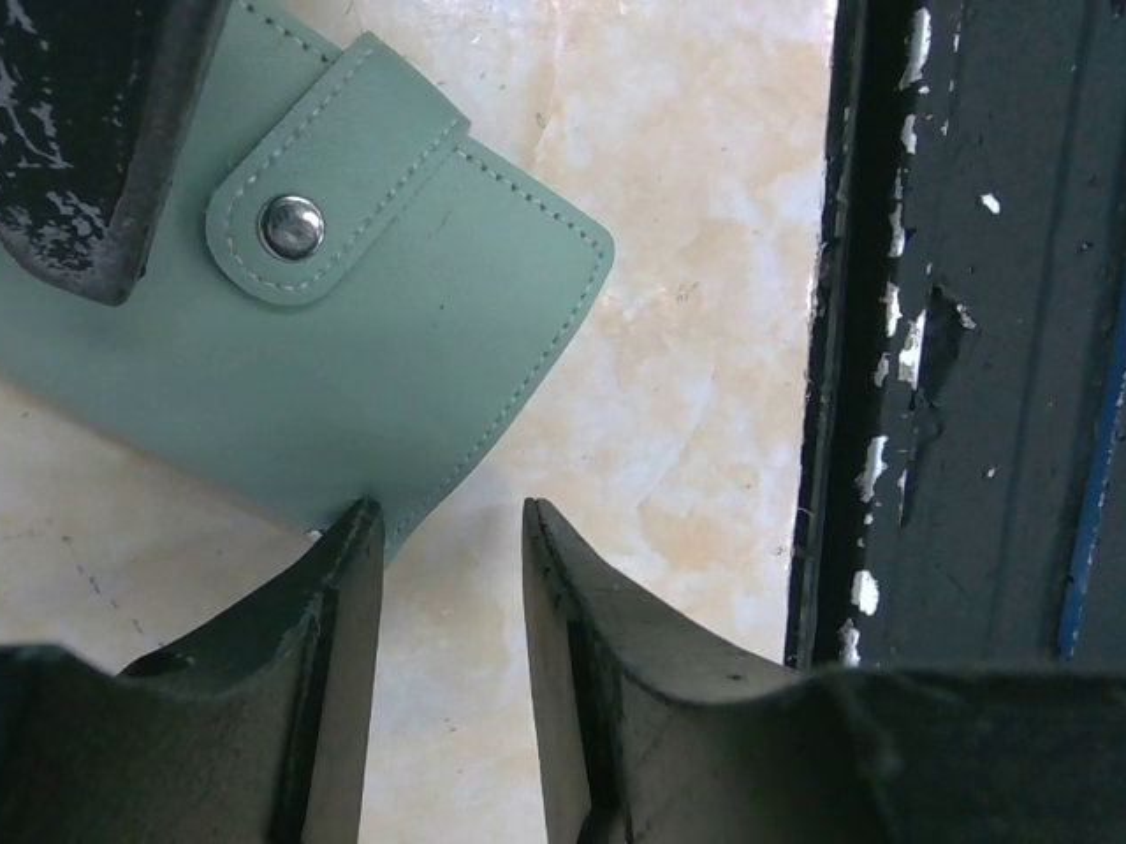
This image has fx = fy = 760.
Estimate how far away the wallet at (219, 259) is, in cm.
13.9
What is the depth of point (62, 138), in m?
0.078
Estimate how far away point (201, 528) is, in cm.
15.5
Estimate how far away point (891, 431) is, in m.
0.178
